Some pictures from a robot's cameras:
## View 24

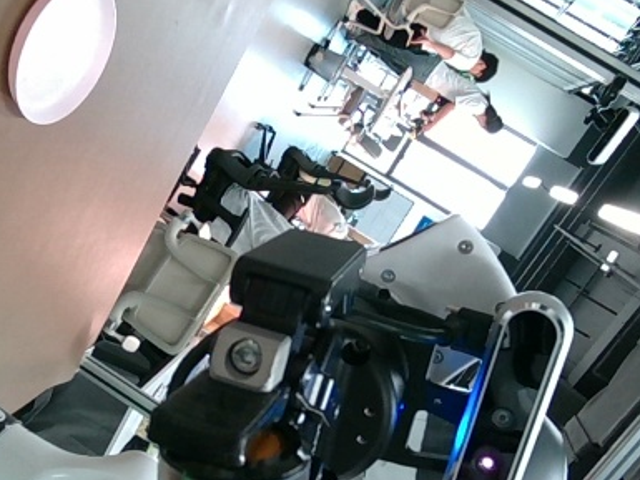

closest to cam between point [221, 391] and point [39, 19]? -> point [221, 391]
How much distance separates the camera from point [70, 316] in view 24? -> Its depth is about 131 cm.
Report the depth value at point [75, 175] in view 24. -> About 100 cm from the camera.
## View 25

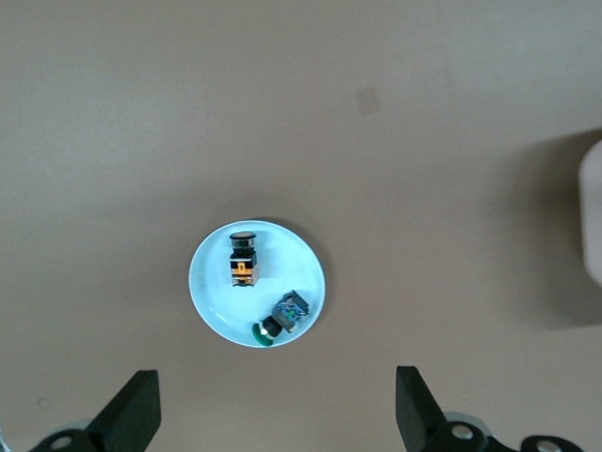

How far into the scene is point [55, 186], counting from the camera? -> Looks like 56 cm.
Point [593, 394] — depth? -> That's 55 cm.
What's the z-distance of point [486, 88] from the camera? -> Maybe 47 cm.
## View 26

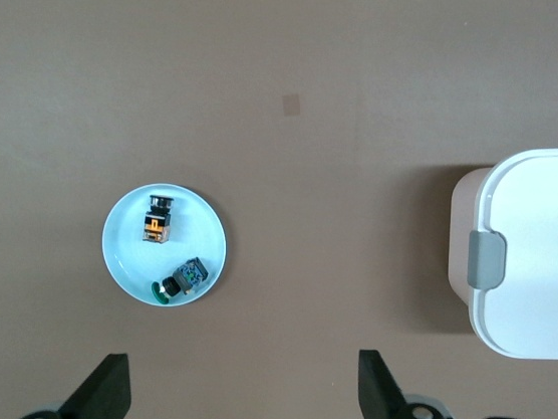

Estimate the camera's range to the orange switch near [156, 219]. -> 54 cm from the camera.
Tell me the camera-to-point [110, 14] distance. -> 55 cm, roughly.
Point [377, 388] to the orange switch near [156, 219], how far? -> It's about 47 cm.
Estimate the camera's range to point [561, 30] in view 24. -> That's 128 cm.
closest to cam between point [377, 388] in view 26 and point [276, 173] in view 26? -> The nearer one is point [377, 388] in view 26.
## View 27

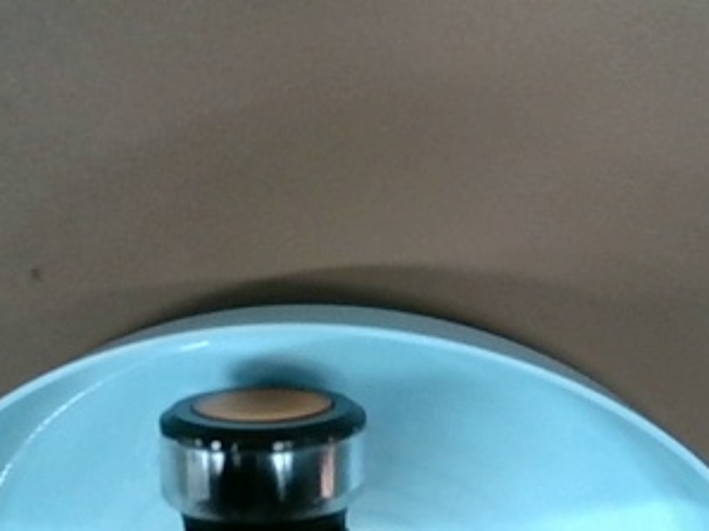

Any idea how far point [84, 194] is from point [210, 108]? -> My estimate is 3 cm.
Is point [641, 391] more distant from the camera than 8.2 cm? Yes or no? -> yes
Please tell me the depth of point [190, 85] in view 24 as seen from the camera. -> I'd estimate 126 cm.
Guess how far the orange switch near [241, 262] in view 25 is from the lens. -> Estimated at 51 cm.
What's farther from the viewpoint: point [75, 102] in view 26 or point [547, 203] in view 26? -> Point [75, 102] in view 26 sits farther back.
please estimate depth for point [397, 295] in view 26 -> The depth is 59 cm.
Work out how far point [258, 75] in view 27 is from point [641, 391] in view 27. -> Around 9 cm.
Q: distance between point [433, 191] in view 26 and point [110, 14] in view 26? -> 53 cm
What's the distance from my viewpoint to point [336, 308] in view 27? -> About 16 cm.
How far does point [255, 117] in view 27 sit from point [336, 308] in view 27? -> 4 cm
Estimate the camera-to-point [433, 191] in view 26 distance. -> It's about 57 cm away.
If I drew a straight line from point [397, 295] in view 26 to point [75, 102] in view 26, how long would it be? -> Roughly 56 cm.
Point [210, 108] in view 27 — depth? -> Roughly 15 cm.
